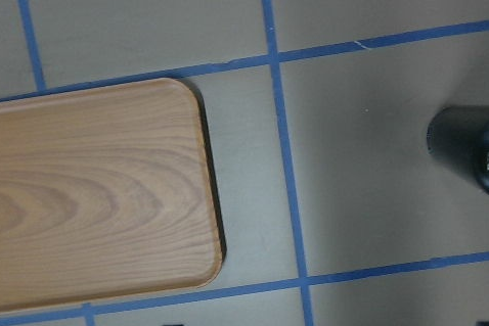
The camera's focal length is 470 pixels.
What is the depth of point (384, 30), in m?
0.479
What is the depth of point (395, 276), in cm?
51.9
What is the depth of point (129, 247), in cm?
51.9
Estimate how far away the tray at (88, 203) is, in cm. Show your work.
True span ≈ 22.6 cm
Edge pixels: (67, 93), (94, 298)
Apparent span = √((94 − 67)² + (298 − 93)²) = 207 px
Depth = focal length × true span / apparent span = 470 × 22.6 / 207 = 51.3 cm
